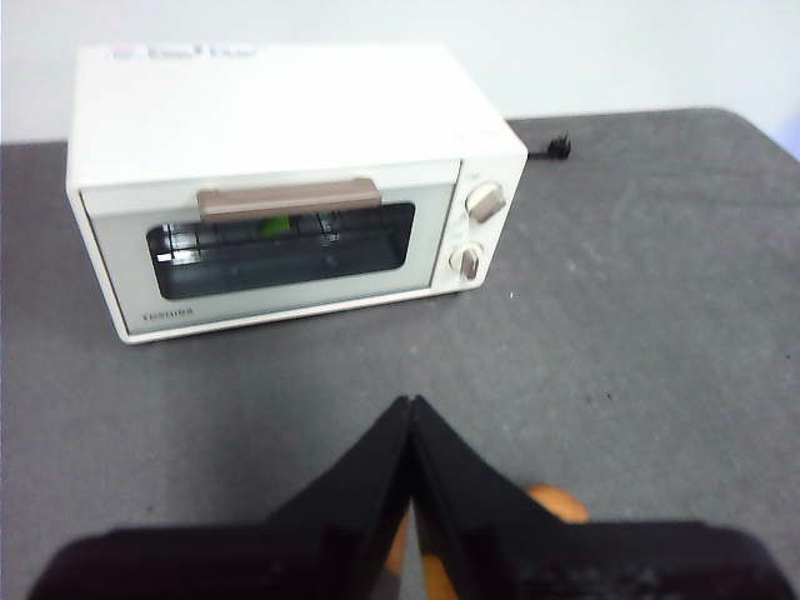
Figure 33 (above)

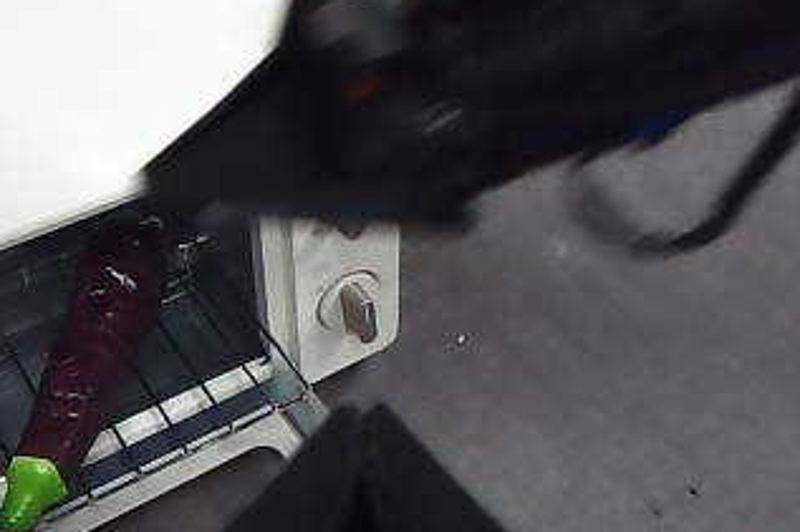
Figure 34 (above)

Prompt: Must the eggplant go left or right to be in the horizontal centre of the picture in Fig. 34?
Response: Right.

